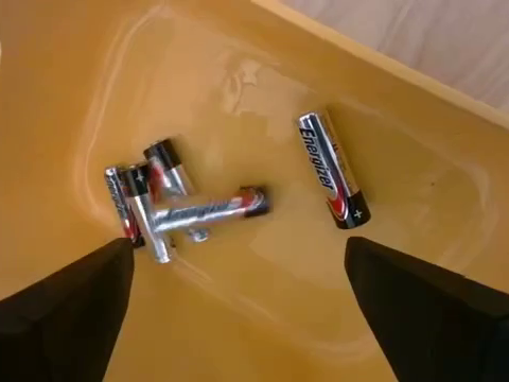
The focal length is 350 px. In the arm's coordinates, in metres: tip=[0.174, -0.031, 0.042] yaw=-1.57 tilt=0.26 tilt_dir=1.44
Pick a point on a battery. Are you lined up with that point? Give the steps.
Battery: pixel (346, 202)
Spot straight below the gripper: (259, 204)
Error right in the image ≈ 0.035 m
Error up in the image ≈ 0.005 m
Image right, in the arm's axes = (cos(yaw), sin(yaw)) = (cos(-1.57), sin(-1.57)) = (0.001, -1.000)
Image up, in the arm's axes = (-sin(yaw), cos(yaw)) = (1.000, 0.001)
Move = error right × image right + error up × image up = 0.035 × (0.001, -1.000) + 0.005 × (1.000, 0.001) = (0.005, -0.035) m
Target = tip + move = (0.174, -0.031) + (0.005, -0.035) = (0.179, -0.066) m
Distance to move = √(0.005² + (-0.035)²) = 0.035 m
Lined up (within 0.02 m)? 0.035 ≥ 0.02, so no
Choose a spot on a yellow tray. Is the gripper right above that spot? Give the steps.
Yellow tray: pixel (126, 73)
Spot straight below the gripper: (259, 204)
Error right in the image ≈ -0.065 m
Error up in the image ≈ 0.056 m
Image right, in the arm's axes = (cos(yaw), sin(yaw)) = (cos(-1.57), sin(-1.57)) = (0.001, -1.000)
Image up, in the arm's axes = (-sin(yaw), cos(yaw)) = (1.000, 0.001)
Move = error right × image right + error up × image up = -0.065 × (0.001, -1.000) + 0.056 × (1.000, 0.001) = (0.056, 0.065) m
Target = tip + move = (0.174, -0.031) + (0.056, 0.065) = (0.230, 0.034) m
Distance to move = √(0.056² + 0.065²) = 0.086 m
Lined up (within 0.02 m)? 0.086 ≥ 0.02, so no
